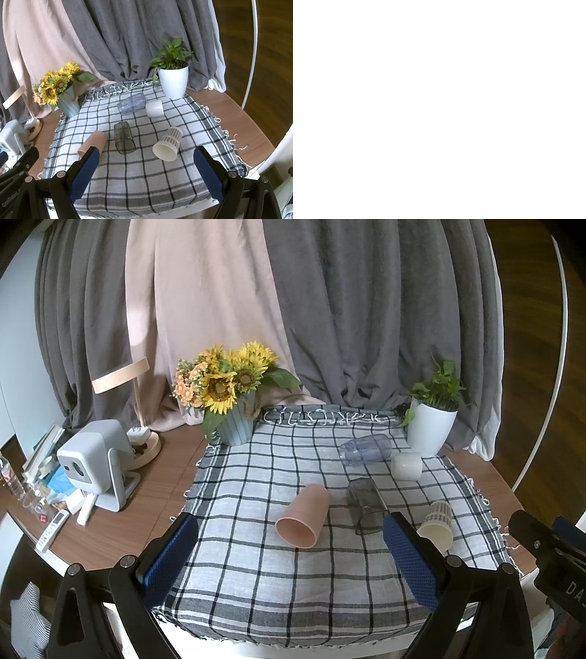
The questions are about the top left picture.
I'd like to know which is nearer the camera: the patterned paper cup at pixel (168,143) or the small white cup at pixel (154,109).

patterned paper cup

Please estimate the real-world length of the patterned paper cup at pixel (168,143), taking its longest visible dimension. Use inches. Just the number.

4.1

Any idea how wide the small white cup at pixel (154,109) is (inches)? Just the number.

2.6

